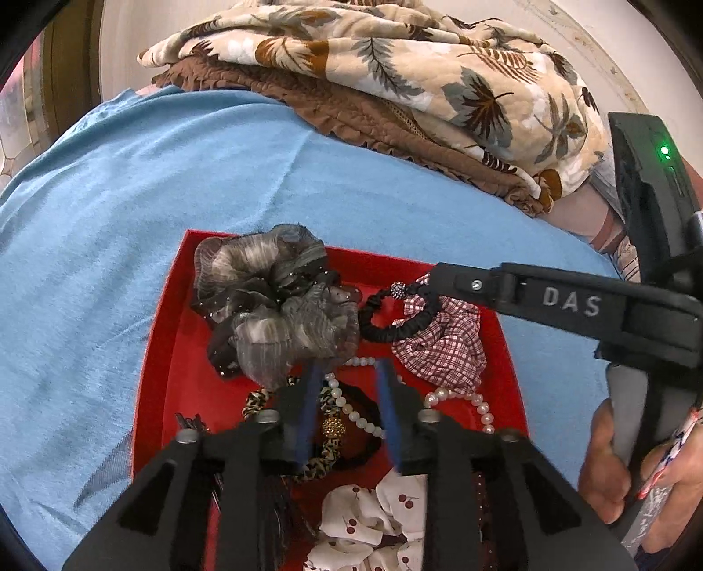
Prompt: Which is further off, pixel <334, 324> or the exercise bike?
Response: Exercise bike not found

Prompt: Give the pixel coordinates of the red tray.
Response: <158, 352>

Prompt: Under 27cm from the camera, the red checked scrunchie? (Y/N)
Response: Y

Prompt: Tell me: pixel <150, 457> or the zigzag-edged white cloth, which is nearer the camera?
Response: Can't see any zigzag-edged white cloth

